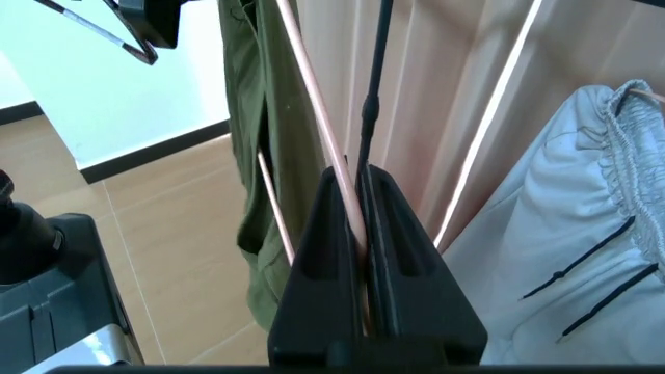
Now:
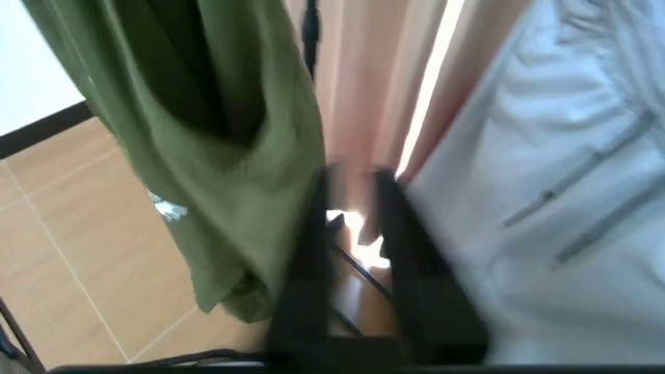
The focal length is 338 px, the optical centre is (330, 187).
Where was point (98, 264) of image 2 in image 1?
[159, 281]
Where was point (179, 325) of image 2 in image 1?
[219, 350]
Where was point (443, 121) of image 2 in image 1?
[483, 194]
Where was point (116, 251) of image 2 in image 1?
[177, 272]
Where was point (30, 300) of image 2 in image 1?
hidden
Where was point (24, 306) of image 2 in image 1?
hidden
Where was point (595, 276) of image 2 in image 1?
[588, 350]
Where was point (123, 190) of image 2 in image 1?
[190, 218]
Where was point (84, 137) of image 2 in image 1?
[167, 168]
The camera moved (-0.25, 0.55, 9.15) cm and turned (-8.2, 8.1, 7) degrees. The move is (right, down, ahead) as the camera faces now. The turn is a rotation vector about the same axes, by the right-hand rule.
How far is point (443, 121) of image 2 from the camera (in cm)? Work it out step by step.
Same point in image 1: (483, 194)
Lens distortion: small
Without the rotation = (483, 194) rotated by (8.2, -8.1, -7) degrees = (427, 131)
Shift in x = 427 - 443 = -16 px
Pixels from centre = 427 - 330 = 97 px
Depth = (focal length * move right - pixels from centre * move ahead) / shift = (338 * (-0.25) - 97 * 9.15) / (-16) = (-84.5 - 887.55) / (-16) = -972.05 / (-16) = 60.8 cm
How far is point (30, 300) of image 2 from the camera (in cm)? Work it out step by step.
Same point in image 1: hidden, so can't triangulate
Depth ≈ 107.4 cm
